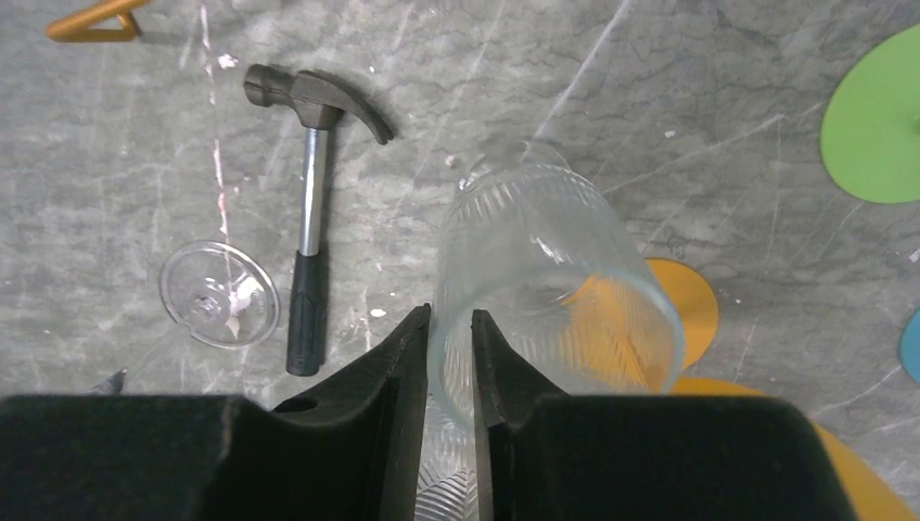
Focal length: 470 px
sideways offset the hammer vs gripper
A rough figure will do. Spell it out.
Left: six centimetres.
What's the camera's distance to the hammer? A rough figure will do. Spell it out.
Twenty centimetres.
